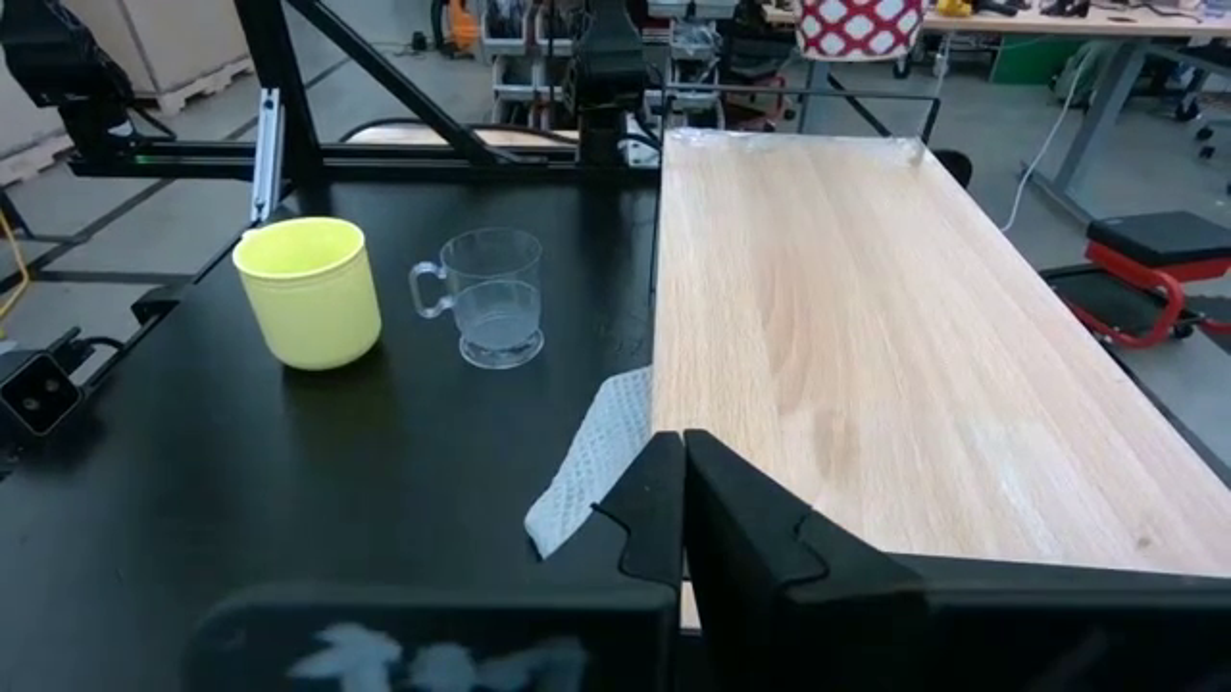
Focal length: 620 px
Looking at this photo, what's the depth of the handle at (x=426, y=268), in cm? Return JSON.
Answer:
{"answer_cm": 45.1}
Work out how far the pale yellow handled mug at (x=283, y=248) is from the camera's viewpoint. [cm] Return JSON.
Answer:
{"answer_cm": 45.6}
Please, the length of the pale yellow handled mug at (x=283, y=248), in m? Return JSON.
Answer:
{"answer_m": 0.115}
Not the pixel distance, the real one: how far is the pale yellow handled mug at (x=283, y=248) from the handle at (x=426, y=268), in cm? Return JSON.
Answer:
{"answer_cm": 10.9}
